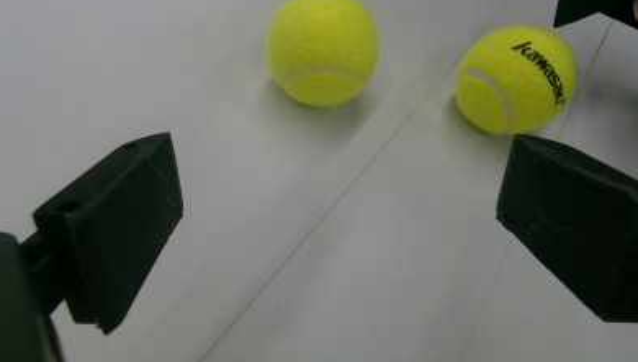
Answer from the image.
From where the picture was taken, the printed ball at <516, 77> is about 20 centimeters away.
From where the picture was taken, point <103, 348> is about 14 centimeters away.
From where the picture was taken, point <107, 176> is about 7 centimeters away.
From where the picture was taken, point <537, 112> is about 20 centimeters away.
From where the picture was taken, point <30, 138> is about 18 centimeters away.
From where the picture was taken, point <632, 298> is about 6 centimeters away.
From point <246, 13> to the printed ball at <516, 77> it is 19 centimeters.
